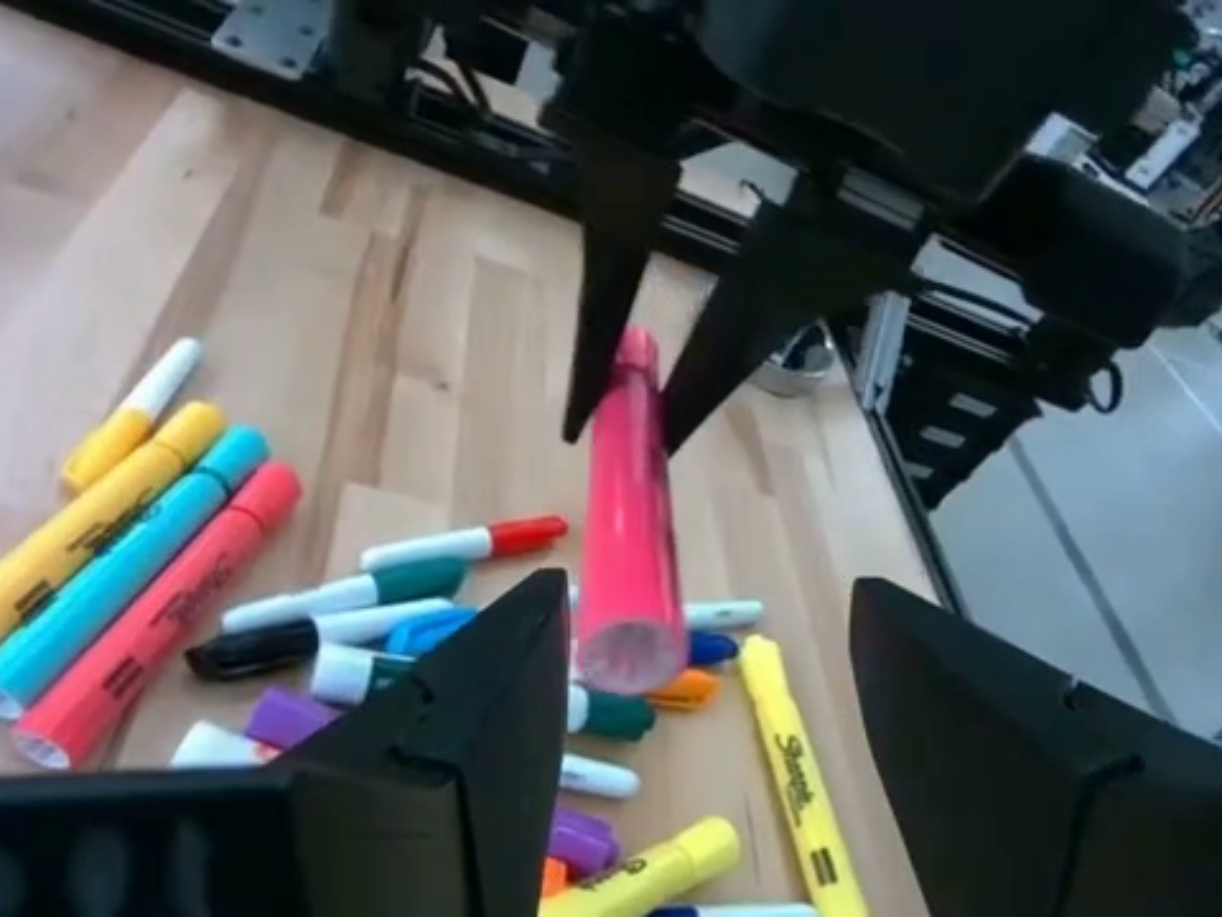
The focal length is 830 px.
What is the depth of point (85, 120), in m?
0.405
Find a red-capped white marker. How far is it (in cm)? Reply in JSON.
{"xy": [518, 536], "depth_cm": 33.9}
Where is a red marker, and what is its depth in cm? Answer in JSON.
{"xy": [70, 722], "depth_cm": 21.6}
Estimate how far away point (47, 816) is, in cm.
3.6
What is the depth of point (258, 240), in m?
0.404
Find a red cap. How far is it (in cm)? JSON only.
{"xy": [268, 495], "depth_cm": 29.2}
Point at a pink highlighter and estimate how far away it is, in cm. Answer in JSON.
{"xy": [630, 615], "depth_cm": 13.9}
